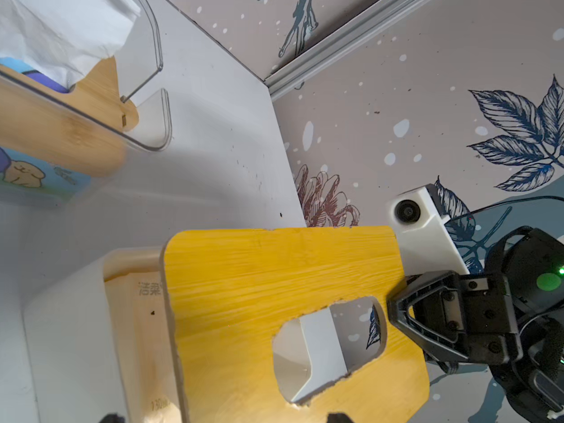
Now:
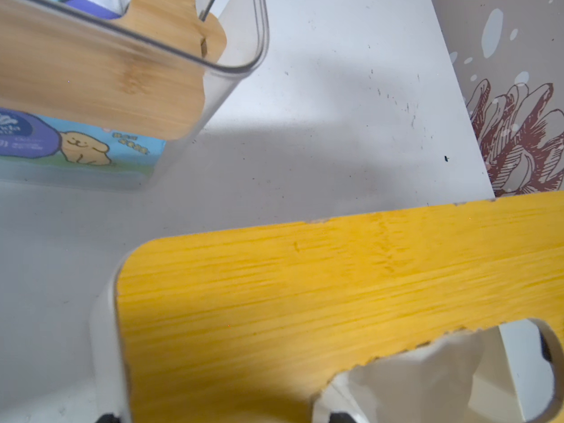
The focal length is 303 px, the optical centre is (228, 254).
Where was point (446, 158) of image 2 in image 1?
[280, 214]
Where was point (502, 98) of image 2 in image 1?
[314, 179]
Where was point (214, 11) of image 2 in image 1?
[132, 100]
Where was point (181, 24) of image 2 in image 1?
[109, 102]
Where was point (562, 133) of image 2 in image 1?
[345, 207]
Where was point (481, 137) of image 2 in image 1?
[303, 203]
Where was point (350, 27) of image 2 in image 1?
[219, 112]
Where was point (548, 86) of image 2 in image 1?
[337, 176]
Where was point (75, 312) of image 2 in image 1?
out of view
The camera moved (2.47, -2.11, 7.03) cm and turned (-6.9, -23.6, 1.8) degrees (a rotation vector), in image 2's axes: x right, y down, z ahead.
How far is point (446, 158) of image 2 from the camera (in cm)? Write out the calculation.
Same point in image 1: (280, 214)
Lens distortion: small, but non-square pixels can throw off triangulation
Depth: about 42.0 cm
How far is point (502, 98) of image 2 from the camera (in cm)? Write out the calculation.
Same point in image 1: (314, 179)
Lens distortion: small, but non-square pixels can throw off triangulation
Depth: about 51.4 cm
